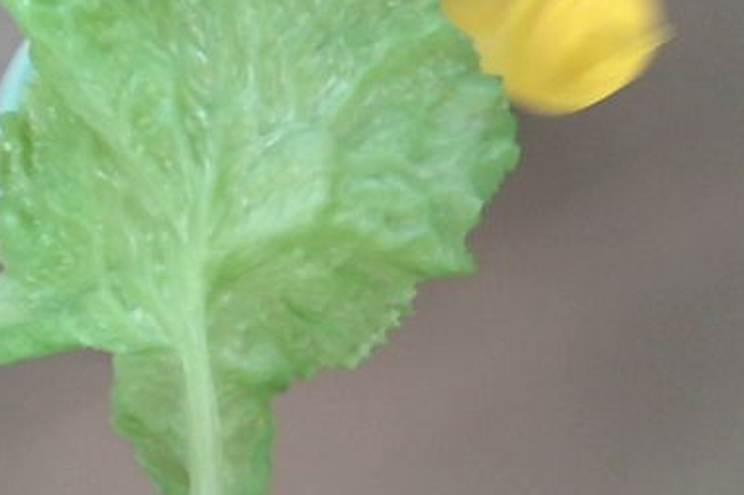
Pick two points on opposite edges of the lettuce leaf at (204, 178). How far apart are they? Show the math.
Physical size ≈ 10.1 cm
Opposite edges: (2, 4), (386, 335)
Apparent size = √((386 - 2)² + (335 - 4)²) = 507 px
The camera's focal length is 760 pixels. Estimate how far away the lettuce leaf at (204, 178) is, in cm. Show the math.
Distance from the camera = focal length · physical size / apparent size = 760 · 10.1 / 507 = 15.1 cm
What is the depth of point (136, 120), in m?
0.14
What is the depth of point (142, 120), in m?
0.14
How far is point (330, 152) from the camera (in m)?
0.14
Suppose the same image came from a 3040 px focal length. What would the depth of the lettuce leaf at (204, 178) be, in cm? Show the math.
Distance from the camera = focal length · physical size / apparent size = 3040 · 10.1 / 507 = 60.6 cm
